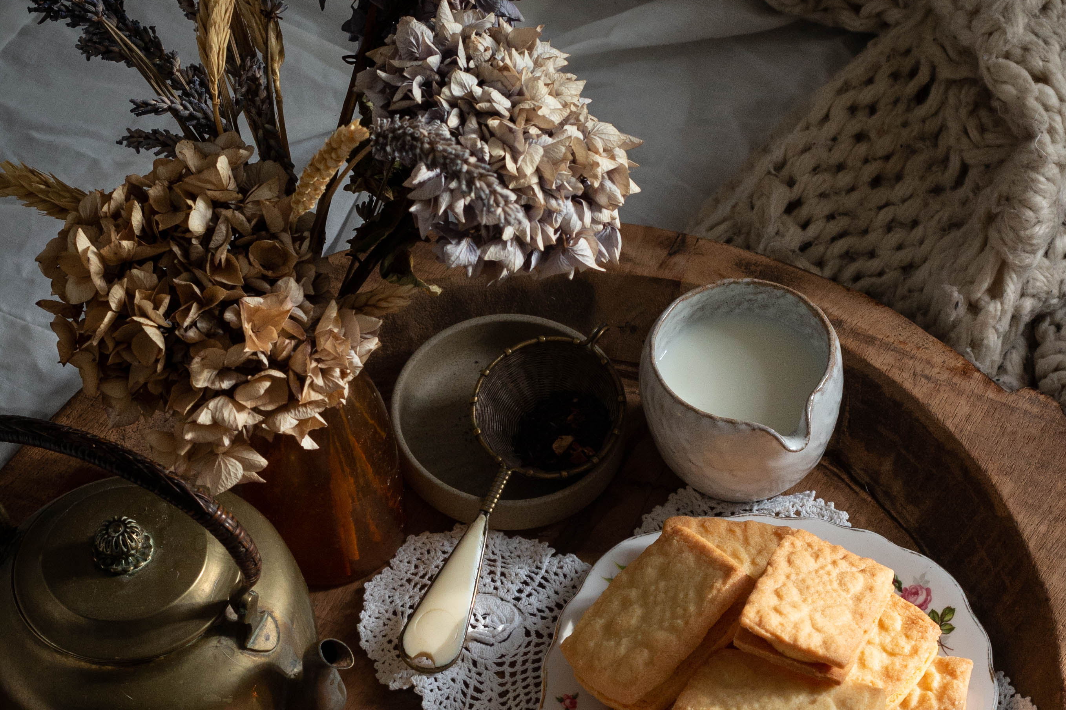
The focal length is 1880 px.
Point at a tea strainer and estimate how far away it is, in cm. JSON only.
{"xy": [522, 440], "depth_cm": 70.0}
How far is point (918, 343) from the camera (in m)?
0.730
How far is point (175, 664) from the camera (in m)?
0.572
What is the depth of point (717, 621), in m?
0.632
